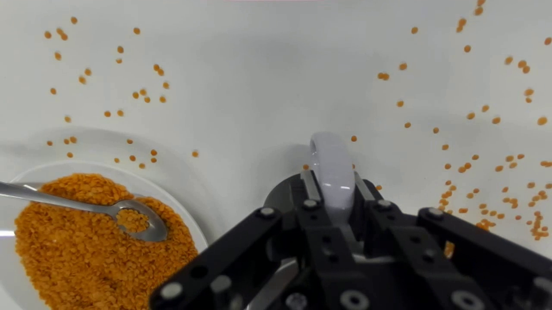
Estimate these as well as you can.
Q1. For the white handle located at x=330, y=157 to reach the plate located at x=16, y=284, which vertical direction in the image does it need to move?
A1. Down.

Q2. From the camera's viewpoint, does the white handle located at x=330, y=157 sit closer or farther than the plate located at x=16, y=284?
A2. Closer.

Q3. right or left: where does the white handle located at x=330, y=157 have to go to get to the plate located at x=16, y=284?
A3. Left.

